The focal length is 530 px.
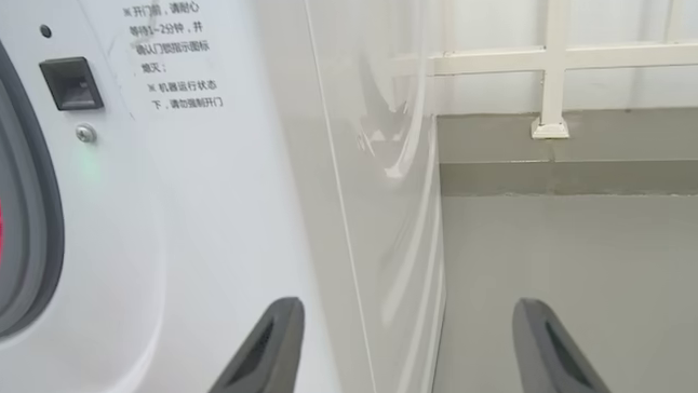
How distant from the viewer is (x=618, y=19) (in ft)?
3.664

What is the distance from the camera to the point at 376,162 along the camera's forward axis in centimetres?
36.5

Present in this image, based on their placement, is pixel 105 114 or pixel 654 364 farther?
pixel 654 364

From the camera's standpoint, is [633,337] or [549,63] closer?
[633,337]

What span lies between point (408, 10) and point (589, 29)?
812mm

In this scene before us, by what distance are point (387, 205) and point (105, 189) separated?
192 millimetres

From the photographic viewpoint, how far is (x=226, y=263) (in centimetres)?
25.6

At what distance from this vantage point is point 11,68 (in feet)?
0.855

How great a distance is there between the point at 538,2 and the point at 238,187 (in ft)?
3.517

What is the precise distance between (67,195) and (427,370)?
45.4cm

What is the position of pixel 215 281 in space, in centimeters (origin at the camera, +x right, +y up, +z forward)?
(-6.6, -4.2, 26.4)

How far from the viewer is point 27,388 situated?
1.281 feet

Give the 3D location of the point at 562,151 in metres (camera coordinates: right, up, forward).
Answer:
(0.441, 0.093, 1.089)

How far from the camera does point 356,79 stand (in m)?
0.318

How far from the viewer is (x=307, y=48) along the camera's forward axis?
0.245 meters

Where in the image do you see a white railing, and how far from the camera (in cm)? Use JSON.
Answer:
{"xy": [673, 52], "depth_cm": 105.4}

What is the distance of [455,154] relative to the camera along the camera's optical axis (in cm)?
113.2

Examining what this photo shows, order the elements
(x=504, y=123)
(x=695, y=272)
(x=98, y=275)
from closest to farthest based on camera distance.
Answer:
1. (x=98, y=275)
2. (x=695, y=272)
3. (x=504, y=123)
